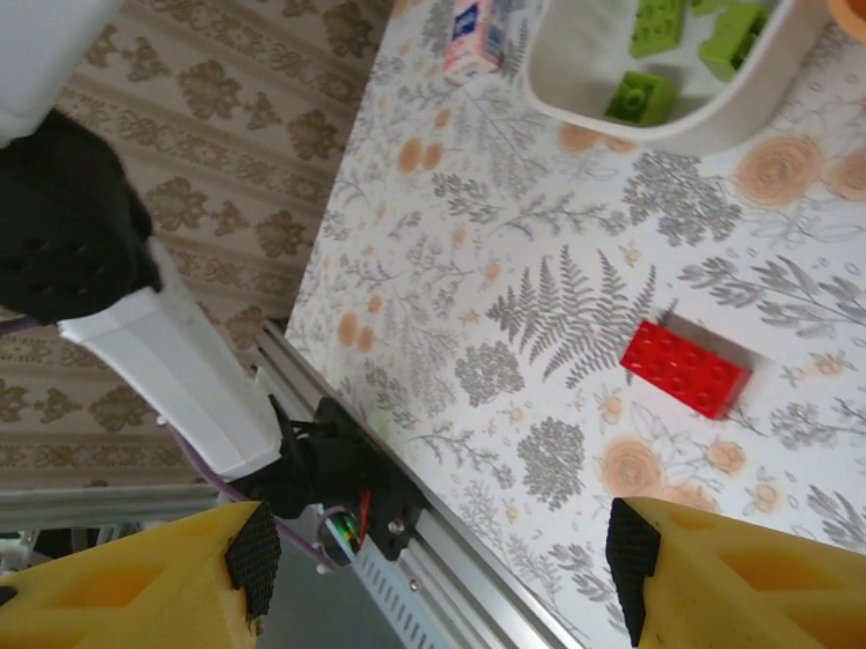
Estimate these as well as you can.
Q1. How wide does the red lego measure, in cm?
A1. 3.0 cm.

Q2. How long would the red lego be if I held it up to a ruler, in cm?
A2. 6.3 cm.

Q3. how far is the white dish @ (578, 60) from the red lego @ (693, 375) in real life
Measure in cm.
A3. 24.3 cm.

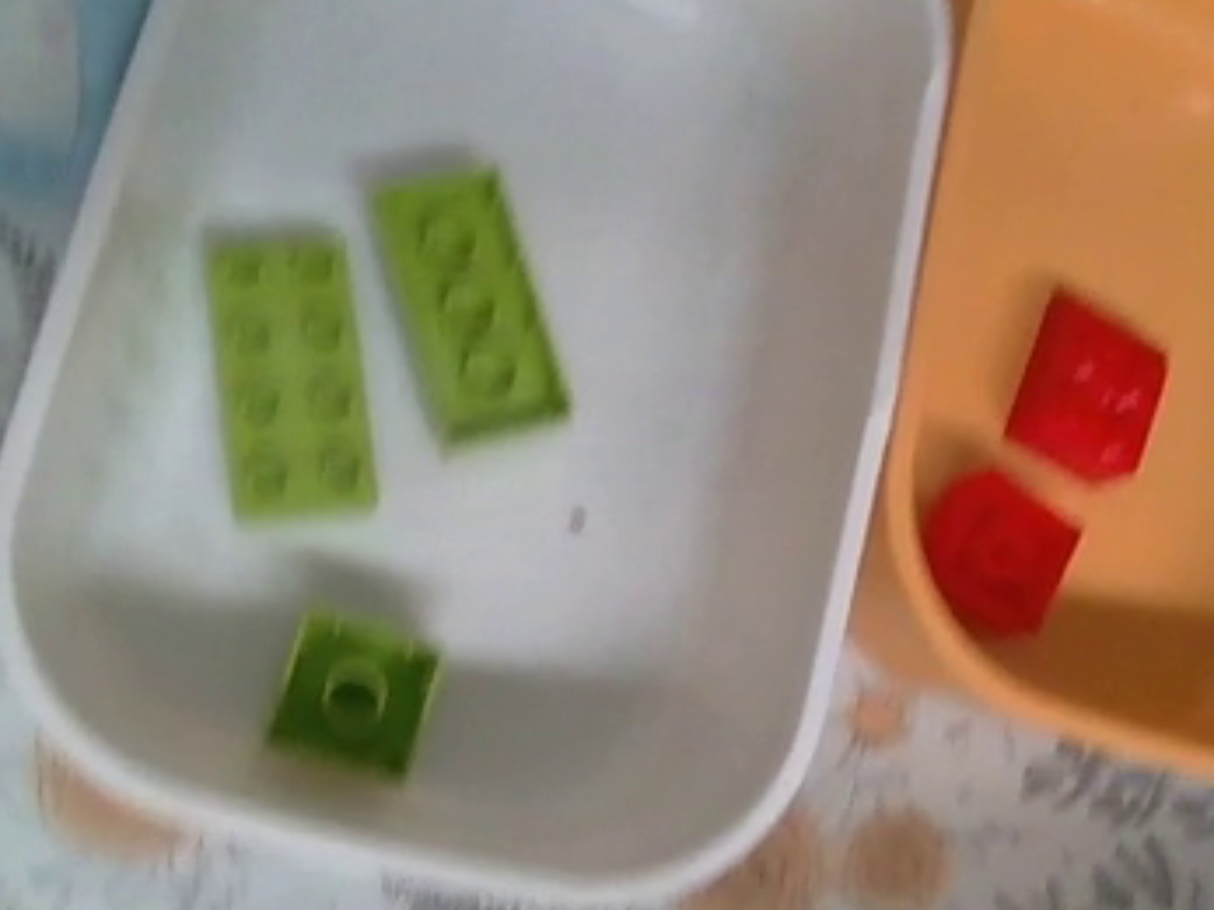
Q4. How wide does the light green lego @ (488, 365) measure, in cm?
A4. 3.1 cm.

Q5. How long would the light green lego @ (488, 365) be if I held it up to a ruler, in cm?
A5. 6.3 cm.

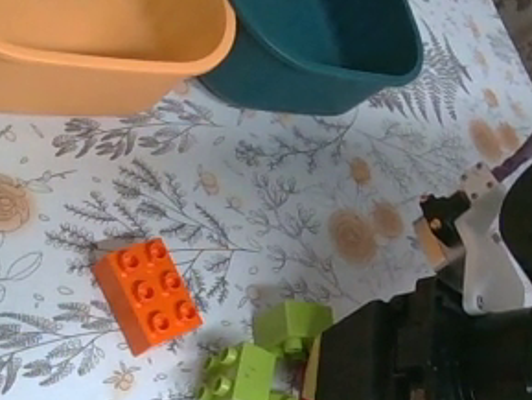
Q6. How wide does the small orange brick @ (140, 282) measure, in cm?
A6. 3.4 cm.

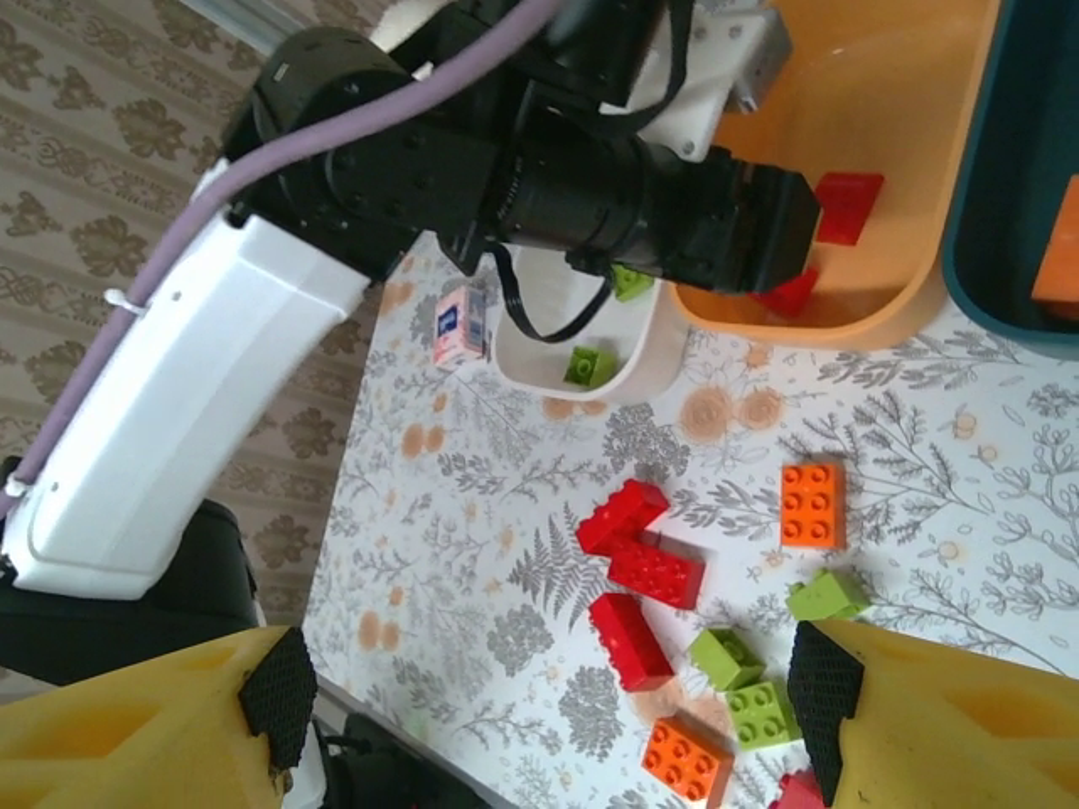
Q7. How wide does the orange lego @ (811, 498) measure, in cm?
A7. 3.4 cm.

